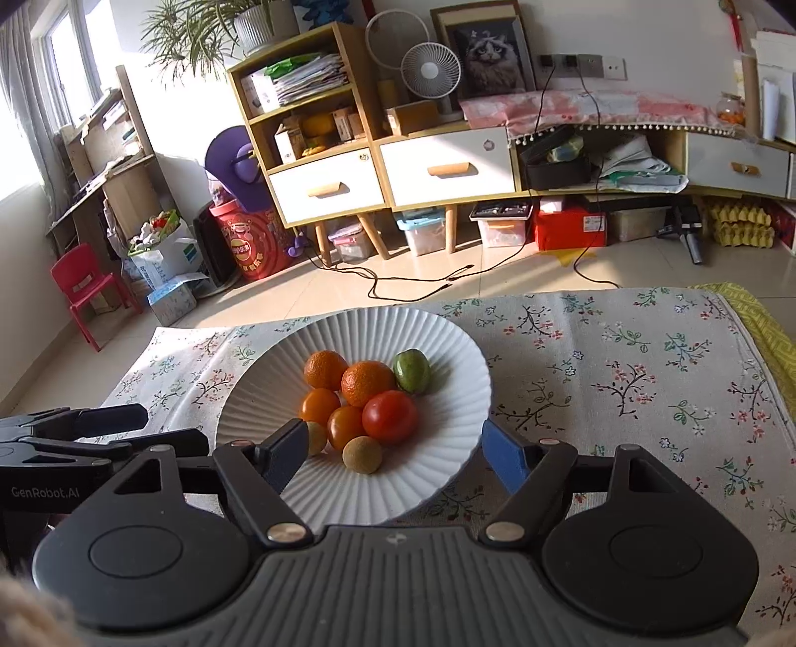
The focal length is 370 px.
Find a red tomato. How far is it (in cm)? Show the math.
Pixel: (388, 414)
Edge pixels: (365, 430), (415, 405)
Span in the image = √((415 − 365)² + (430 − 405)²) = 56 px
Physical span ≈ 3.6 cm
Distance from the camera = focal length × physical span ÷ span in the image = 370 × 3.6 ÷ 56 = 23.8 cm
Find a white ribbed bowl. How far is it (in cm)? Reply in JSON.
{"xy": [324, 492], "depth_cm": 21.4}
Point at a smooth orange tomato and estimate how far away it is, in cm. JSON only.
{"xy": [344, 425], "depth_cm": 24.4}
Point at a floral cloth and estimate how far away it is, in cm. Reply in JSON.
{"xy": [661, 369], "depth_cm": 23.0}
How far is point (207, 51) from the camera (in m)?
0.83
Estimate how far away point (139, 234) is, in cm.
138.9
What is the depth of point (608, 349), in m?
0.26
